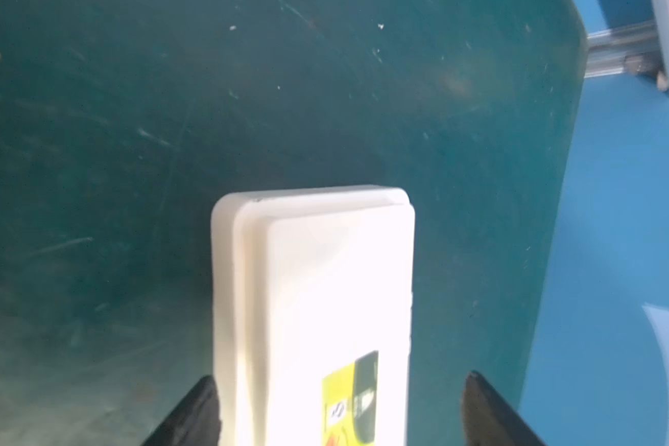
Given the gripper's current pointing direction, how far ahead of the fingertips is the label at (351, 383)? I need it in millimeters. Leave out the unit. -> 28
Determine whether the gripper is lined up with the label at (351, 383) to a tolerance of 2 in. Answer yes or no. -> Yes
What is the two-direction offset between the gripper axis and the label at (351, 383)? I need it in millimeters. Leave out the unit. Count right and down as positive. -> 7, 27
